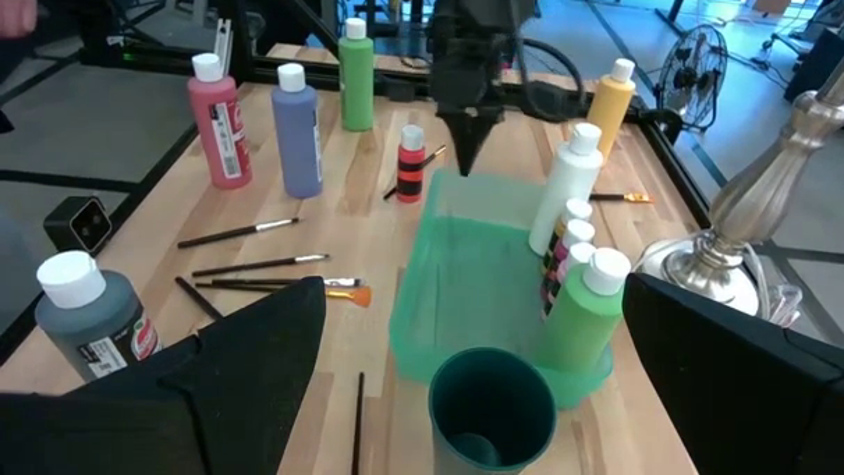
If things can only be pushed leftward in the camera's view, which of the dark green cup or the white cap at 70,275 should be pushed to widen the gap between them?
the white cap
Would the dark green cup have a smaller row number than the white bottle at 577,163 in an image array where row 0 is the top?
no
If a cursor that belongs on the dark green cup sat on the white cap at 70,275 instead, which way would it be off, right or left?
left
If the gripper traveled in a straight line from the camera to each object, which trip would be longer, the white bottle at 577,163 or the white cap at 70,275?
the white bottle
If an ultrasonic sensor beside the lens pinged both, which echo would return first: the white cap at 70,275 or the white bottle at 577,163?
the white cap
